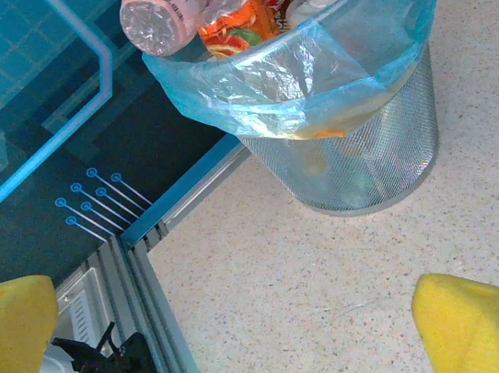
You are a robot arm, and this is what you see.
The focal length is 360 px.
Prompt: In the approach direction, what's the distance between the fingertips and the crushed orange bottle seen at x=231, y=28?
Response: 22.8 cm

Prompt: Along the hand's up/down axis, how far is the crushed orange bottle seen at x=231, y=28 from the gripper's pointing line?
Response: Up: 4.1 cm

